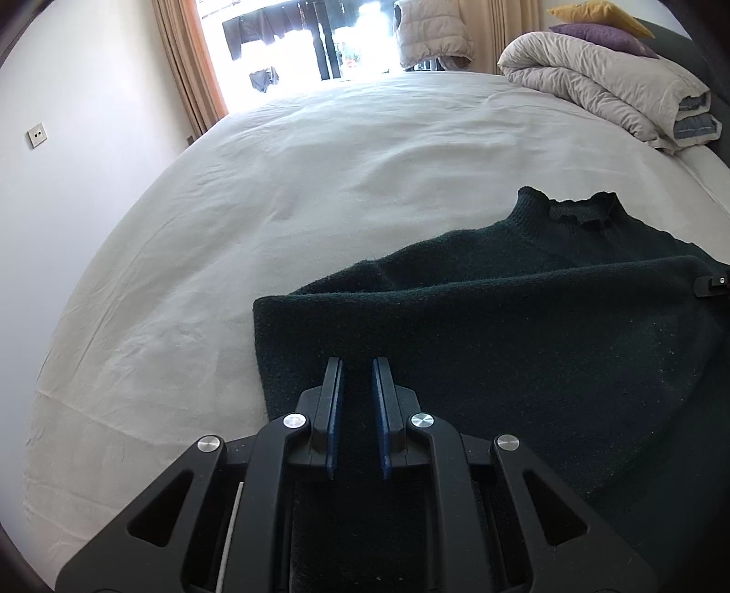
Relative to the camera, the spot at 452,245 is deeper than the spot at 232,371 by 2.4 centimeters.
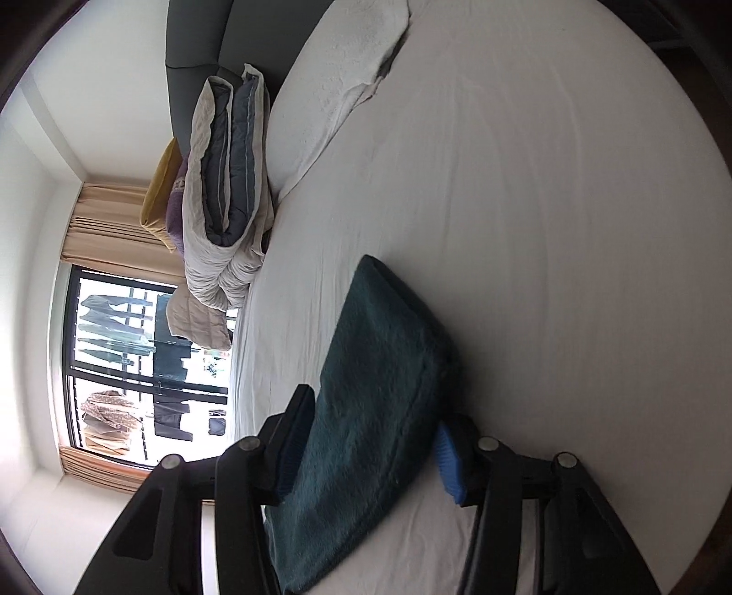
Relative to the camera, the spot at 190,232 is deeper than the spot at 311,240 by 31.3 centimeters.
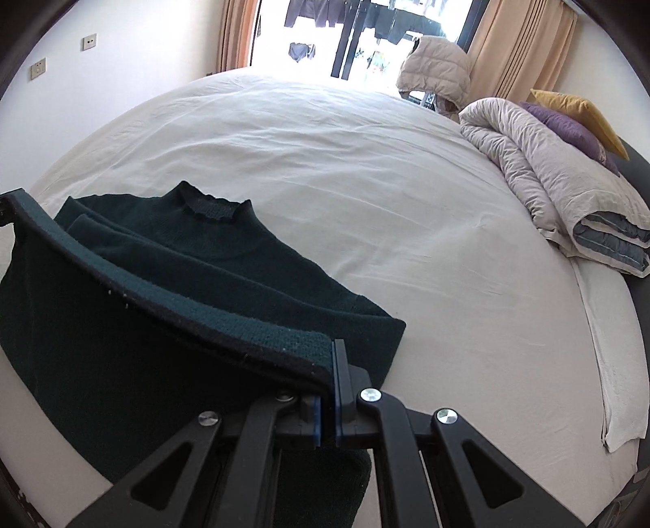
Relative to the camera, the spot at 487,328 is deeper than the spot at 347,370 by 19.4 centimeters.
